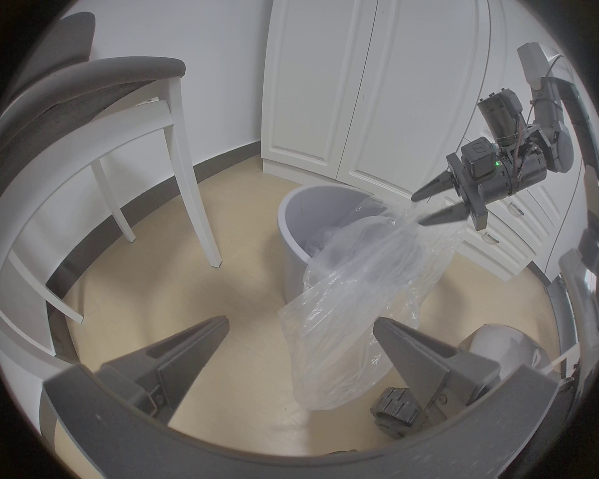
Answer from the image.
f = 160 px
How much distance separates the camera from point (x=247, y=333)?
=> 314mm
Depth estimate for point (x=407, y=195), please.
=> 574mm
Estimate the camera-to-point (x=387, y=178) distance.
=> 575mm
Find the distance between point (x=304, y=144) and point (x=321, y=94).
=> 219mm
